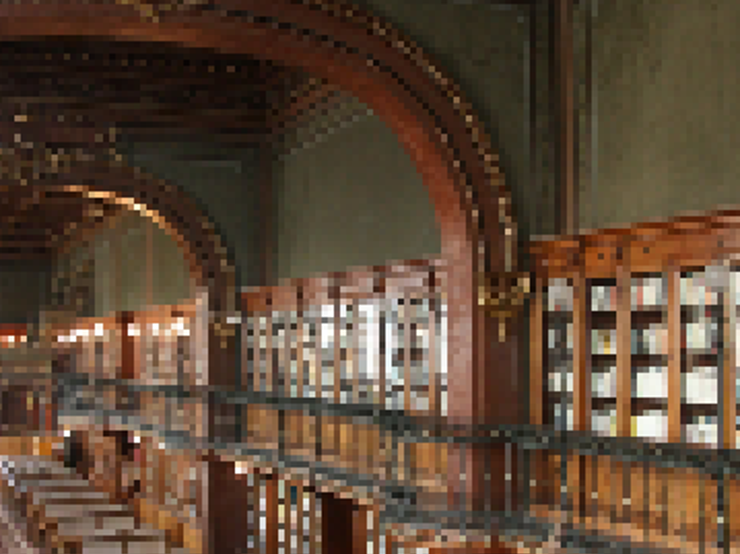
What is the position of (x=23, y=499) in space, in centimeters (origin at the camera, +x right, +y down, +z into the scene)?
(-826, 531, 2264)

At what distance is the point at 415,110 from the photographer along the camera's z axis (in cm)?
907

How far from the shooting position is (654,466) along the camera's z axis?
777cm

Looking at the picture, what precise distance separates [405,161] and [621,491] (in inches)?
208

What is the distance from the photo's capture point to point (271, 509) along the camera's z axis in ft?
51.1

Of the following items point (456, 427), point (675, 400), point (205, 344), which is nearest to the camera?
point (675, 400)

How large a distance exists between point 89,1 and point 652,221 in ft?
16.1

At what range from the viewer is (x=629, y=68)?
8741mm

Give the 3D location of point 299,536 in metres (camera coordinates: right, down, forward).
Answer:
(-1.07, 3.95, 14.41)

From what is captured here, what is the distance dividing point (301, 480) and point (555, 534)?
16.0 feet

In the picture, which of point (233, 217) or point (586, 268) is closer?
point (586, 268)

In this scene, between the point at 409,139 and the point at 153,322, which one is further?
the point at 153,322

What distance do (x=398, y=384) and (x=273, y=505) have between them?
197 inches

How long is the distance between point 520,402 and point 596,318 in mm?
1237

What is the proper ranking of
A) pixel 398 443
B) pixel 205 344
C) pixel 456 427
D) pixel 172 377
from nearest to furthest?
pixel 456 427, pixel 398 443, pixel 205 344, pixel 172 377

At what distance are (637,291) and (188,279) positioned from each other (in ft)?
40.0

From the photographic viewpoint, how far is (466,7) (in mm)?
9356

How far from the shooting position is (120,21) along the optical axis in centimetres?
821

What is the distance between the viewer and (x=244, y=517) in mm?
16404

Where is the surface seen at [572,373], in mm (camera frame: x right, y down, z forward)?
(1855, 893, 8823)

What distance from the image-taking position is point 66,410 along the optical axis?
68.2ft

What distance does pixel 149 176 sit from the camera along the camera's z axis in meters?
15.2

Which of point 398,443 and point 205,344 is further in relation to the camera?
point 205,344
